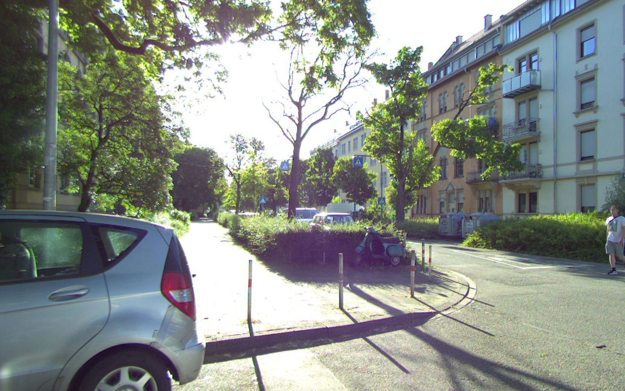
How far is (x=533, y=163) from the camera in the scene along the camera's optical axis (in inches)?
1196

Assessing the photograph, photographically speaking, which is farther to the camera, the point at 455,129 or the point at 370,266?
the point at 455,129

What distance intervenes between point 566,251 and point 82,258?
16736 millimetres

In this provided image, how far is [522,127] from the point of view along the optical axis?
31.8 m

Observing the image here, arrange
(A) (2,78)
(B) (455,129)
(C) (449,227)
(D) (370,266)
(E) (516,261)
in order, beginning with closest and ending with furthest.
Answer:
1. (A) (2,78)
2. (D) (370,266)
3. (E) (516,261)
4. (C) (449,227)
5. (B) (455,129)

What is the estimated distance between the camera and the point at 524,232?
17108 mm

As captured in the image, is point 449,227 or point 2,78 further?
point 449,227

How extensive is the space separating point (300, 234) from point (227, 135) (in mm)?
32315

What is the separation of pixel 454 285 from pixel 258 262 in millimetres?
5253

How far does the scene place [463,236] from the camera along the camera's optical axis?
74.2 feet

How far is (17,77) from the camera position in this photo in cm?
847

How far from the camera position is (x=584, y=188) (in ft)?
87.9

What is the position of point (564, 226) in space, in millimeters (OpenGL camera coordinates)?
(9964, -1190, -16015)

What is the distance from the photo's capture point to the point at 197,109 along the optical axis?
1823 centimetres

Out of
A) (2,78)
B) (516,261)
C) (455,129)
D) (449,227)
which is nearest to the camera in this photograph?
(2,78)

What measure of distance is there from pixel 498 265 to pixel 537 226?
6.08m

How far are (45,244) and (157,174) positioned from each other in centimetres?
1478

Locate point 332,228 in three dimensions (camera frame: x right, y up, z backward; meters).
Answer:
(0.59, -0.91, -11.65)

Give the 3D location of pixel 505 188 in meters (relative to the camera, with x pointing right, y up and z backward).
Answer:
(15.89, 0.57, -33.51)

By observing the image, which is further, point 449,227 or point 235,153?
point 235,153

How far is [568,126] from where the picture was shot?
27826 mm

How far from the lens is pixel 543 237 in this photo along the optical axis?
16.3 metres

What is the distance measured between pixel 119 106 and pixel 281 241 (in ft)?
37.0
